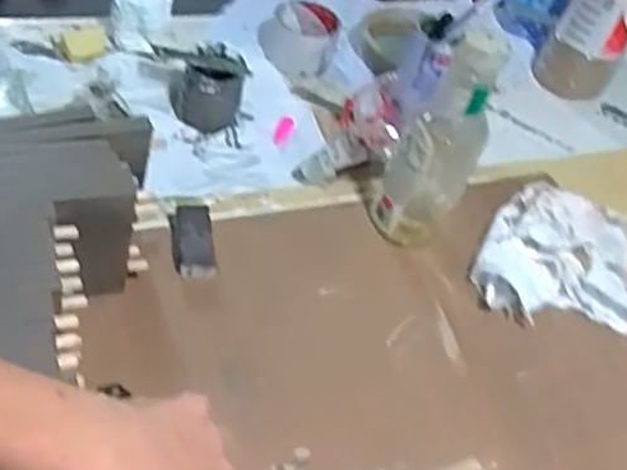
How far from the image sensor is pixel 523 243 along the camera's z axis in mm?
772

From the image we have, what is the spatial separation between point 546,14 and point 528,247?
0.468 metres

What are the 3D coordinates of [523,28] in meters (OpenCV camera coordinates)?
(0.277, -0.280, 1.131)

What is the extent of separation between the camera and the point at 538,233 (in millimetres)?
779

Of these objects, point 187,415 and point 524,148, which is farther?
point 524,148

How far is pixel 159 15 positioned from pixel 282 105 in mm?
170

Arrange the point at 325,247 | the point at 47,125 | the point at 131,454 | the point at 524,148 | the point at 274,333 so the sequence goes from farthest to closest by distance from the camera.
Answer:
the point at 524,148 > the point at 325,247 > the point at 274,333 > the point at 47,125 > the point at 131,454

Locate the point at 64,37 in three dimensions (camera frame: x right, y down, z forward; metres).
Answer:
(-0.279, -0.222, 0.856)

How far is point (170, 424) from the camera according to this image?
1.301 feet

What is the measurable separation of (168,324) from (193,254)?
68 mm

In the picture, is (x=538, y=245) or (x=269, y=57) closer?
(x=538, y=245)

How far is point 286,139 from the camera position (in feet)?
2.759

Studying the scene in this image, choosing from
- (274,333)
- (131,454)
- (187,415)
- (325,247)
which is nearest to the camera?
(131,454)

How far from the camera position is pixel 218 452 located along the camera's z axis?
1.412ft

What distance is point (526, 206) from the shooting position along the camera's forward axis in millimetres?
808

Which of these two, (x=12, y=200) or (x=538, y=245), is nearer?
(x=12, y=200)

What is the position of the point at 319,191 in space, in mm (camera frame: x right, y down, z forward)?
(3, -43, 789)

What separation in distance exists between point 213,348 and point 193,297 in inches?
2.07

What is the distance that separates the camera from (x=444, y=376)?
664mm

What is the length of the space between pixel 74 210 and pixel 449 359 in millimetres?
333

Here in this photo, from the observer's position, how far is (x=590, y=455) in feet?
2.122

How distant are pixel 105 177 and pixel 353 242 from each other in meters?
0.268

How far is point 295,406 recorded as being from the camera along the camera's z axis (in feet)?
1.977
